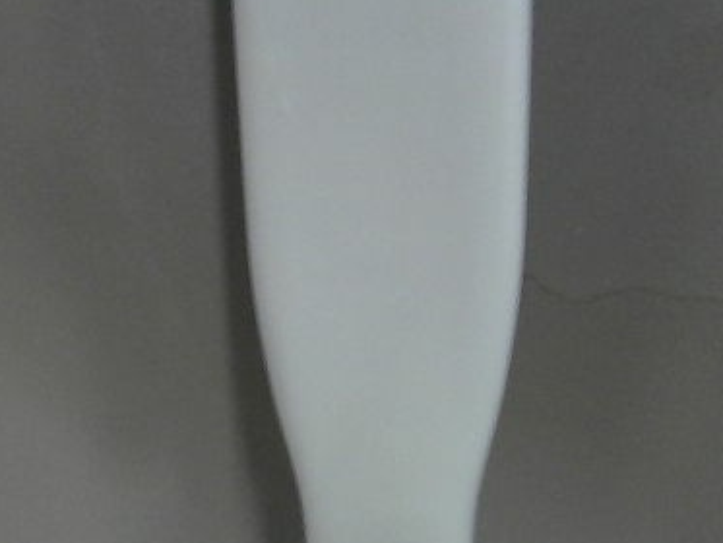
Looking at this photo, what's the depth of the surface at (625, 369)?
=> ~19.3 cm
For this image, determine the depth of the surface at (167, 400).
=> ~19.2 cm
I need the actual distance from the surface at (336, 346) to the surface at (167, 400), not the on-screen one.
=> ~6.4 cm
